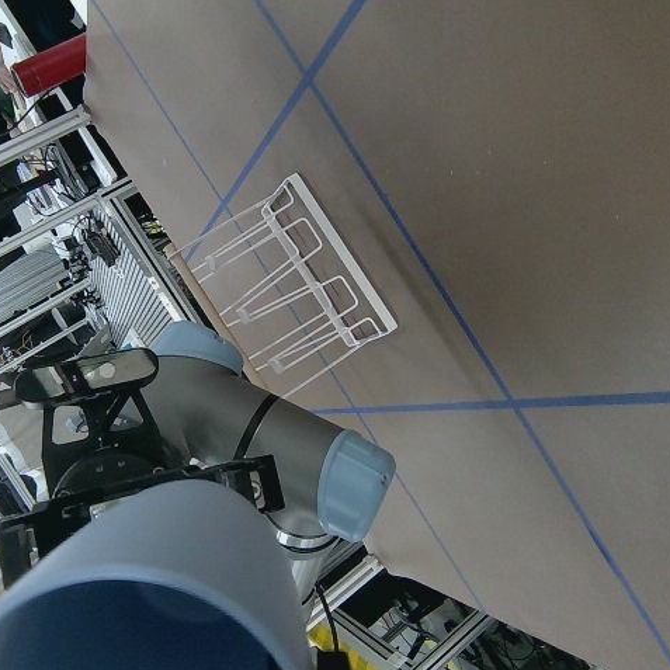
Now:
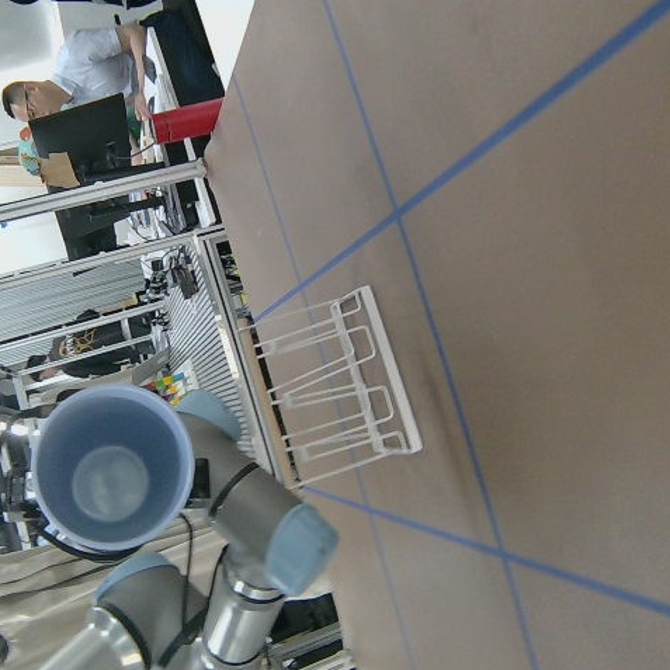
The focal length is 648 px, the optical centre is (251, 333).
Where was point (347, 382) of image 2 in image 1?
[299, 285]
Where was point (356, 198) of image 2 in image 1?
[258, 77]
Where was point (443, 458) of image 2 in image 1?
[423, 328]
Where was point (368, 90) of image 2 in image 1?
out of view
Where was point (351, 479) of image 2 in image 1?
[329, 387]
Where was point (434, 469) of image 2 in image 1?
[417, 343]
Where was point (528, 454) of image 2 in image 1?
[514, 289]
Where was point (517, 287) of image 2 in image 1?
[463, 104]
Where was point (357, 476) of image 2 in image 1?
[335, 382]
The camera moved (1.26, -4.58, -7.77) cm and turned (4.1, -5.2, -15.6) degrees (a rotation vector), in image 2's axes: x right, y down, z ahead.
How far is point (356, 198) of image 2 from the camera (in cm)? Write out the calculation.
Same point in image 1: (258, 77)
Lens distortion: small
With the camera's turn undone = (258, 77) rotated by (-4.1, 5.2, 15.6) degrees = (377, 145)
Shift in y = 145 - 198 = -53 px
Pixels from centre = 145 - 333 = -188 px
Depth = (focal length * move down - pixels from centre * move ahead) / shift = (648 * (-4.58) - (-188) * (-7.77)) / (-53) = (-2967.84 - 1460.76) / (-53) = -4428.6 / (-53) = 83.6 cm
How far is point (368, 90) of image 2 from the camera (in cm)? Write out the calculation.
Same point in image 1: out of view, so can't triangulate
Depth by eye ~ 73.1 cm
